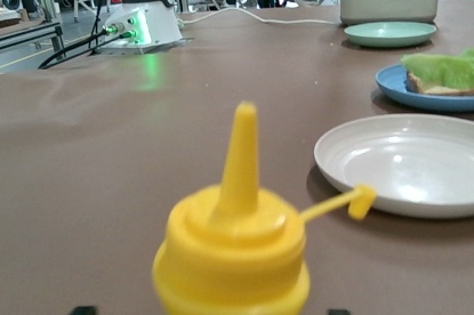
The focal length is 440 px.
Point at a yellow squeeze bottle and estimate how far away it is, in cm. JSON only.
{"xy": [231, 273], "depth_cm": 11.0}
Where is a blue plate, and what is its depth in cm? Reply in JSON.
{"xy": [391, 79], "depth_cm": 67.8}
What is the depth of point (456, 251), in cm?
32.3
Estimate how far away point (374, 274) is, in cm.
30.8
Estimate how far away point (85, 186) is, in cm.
46.2
